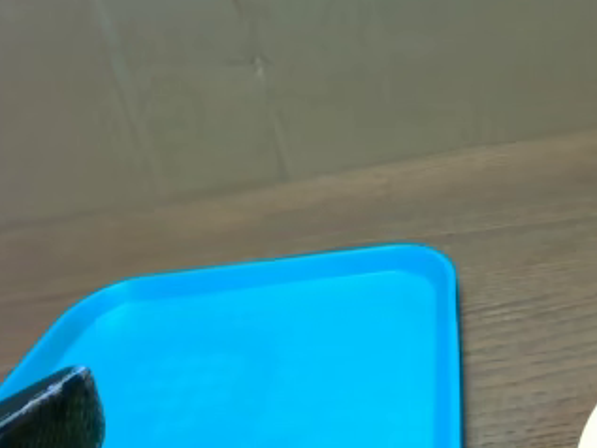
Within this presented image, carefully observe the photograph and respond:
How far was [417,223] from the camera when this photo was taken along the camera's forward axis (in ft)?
1.668

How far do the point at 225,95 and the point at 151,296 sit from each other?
0.228 metres

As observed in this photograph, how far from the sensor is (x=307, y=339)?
413mm

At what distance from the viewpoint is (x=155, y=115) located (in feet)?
2.186

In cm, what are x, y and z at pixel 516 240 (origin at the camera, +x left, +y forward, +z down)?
(-16.5, 44.4, 1.3)

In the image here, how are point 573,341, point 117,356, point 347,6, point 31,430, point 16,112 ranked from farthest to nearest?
point 16,112, point 347,6, point 117,356, point 573,341, point 31,430

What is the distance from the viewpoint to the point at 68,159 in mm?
713

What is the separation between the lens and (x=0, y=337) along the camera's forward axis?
0.537 metres

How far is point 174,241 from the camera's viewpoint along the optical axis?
609mm

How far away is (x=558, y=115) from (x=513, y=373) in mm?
340

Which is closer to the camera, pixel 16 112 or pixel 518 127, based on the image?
pixel 518 127

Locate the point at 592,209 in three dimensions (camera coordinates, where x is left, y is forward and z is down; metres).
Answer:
(-0.229, 0.450, -0.010)

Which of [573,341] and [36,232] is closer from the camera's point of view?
[573,341]

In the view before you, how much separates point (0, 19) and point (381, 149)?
0.405 m

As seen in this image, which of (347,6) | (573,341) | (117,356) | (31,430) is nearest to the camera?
(31,430)

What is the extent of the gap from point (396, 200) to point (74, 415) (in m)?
0.481

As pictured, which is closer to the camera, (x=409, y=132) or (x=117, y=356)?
(x=117, y=356)

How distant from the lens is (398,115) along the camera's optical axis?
611 millimetres

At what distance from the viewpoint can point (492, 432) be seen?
0.999 ft

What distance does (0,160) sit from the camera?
0.731m

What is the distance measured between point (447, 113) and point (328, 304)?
0.866 ft

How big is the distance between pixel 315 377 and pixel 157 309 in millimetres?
172

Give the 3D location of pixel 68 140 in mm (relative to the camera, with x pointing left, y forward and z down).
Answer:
(246, 702, -93)
